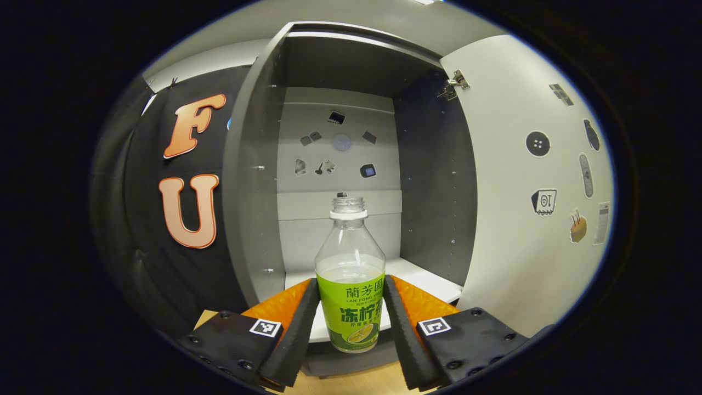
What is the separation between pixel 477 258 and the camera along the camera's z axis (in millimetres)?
236

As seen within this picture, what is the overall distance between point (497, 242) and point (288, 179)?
46.6 cm

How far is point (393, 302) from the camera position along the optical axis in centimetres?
9.7

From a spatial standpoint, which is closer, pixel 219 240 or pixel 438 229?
pixel 438 229

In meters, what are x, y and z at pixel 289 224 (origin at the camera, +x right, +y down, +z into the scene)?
(-0.149, 0.067, 0.408)

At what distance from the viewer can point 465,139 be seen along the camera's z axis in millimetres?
272

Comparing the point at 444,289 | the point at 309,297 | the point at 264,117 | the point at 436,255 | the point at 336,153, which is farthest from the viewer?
the point at 336,153

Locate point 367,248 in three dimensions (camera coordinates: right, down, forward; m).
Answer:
(0.013, 0.041, 0.127)

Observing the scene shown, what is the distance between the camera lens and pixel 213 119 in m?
0.473

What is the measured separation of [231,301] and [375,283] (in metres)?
0.746

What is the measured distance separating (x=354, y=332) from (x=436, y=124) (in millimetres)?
454

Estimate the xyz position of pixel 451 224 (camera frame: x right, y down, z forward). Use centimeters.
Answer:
(21.0, 5.7, 31.8)

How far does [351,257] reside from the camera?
0.121m

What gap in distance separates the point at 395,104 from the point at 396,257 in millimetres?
562

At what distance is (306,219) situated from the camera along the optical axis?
1.371 feet

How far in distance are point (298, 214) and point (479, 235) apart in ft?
1.284

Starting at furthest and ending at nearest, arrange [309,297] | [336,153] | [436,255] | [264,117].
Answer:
[336,153] → [436,255] → [264,117] → [309,297]

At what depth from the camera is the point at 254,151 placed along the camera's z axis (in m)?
0.184

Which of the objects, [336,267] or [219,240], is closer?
[336,267]

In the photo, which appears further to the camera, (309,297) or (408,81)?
(408,81)

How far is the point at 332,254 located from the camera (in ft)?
0.410

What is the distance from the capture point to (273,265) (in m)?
0.267

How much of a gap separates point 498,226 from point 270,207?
402 mm
